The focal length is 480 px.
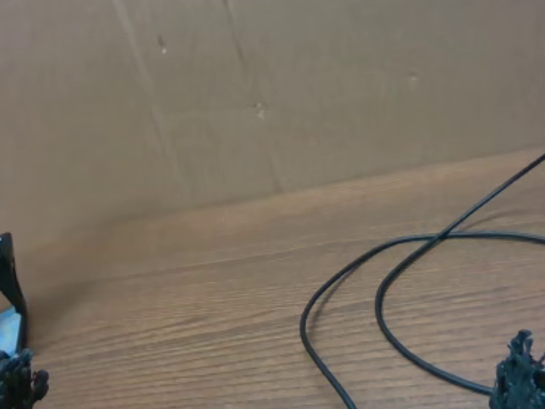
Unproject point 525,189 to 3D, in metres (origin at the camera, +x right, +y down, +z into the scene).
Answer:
(0.258, -0.015, 0.491)

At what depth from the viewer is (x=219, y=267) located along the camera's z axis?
529 millimetres

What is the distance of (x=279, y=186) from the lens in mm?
665

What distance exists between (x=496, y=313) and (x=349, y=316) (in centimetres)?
11.1

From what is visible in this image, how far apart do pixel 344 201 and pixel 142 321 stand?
0.272m

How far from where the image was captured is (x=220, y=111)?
0.634 m

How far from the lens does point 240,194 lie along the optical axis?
683mm

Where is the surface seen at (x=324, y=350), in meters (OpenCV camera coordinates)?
(0.040, 0.112, 0.370)

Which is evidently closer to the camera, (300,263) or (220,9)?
(300,263)

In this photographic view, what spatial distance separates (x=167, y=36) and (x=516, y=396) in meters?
0.600

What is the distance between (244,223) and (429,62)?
0.961 feet

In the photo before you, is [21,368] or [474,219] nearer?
[21,368]

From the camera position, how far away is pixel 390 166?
62.0 cm

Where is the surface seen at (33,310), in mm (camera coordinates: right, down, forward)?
(-282, 125, 559)

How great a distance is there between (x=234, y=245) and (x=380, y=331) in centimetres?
23.8

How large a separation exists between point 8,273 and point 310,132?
1.249 ft

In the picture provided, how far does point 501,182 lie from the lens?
52.1cm

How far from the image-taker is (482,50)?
53.8 cm

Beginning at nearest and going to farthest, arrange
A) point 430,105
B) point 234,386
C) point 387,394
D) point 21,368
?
1. point 21,368
2. point 387,394
3. point 234,386
4. point 430,105

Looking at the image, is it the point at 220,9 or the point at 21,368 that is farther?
the point at 220,9

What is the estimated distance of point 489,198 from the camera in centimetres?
48.6

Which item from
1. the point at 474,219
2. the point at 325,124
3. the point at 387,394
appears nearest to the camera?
the point at 387,394

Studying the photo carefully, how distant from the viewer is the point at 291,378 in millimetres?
352
